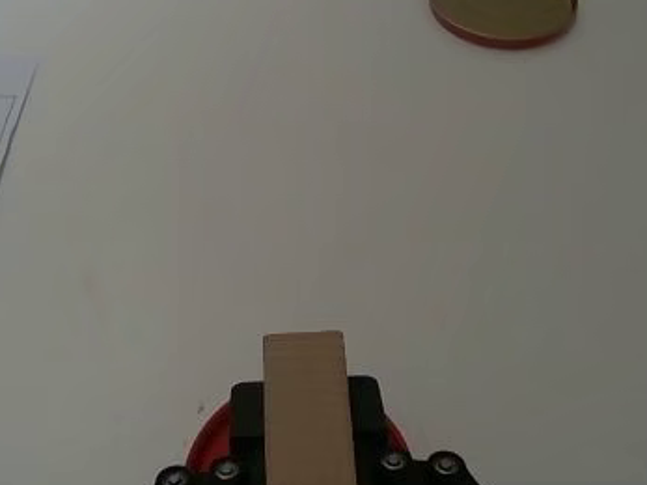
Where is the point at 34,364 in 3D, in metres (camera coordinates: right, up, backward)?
(-0.100, -0.042, -0.251)

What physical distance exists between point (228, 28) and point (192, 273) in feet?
0.422

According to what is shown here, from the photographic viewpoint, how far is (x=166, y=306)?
264 mm

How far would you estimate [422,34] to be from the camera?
337 millimetres

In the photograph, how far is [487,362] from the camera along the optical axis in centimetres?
25.1

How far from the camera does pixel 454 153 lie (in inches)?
11.99

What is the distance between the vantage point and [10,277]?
0.267 metres

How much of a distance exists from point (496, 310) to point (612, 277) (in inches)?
1.84

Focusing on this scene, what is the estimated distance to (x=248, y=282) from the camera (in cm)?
27.1

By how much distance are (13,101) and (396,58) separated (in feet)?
0.557

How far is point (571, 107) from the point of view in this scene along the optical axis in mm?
318

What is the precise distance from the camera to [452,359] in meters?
0.252

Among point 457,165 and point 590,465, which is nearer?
point 590,465

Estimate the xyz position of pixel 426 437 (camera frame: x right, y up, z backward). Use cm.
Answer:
(3.2, -6.0, -23.2)

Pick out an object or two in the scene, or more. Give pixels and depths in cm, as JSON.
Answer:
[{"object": "stamp", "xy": [308, 439], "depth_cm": 14.2}]

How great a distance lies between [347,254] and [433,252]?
0.106ft

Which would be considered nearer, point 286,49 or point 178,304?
point 178,304
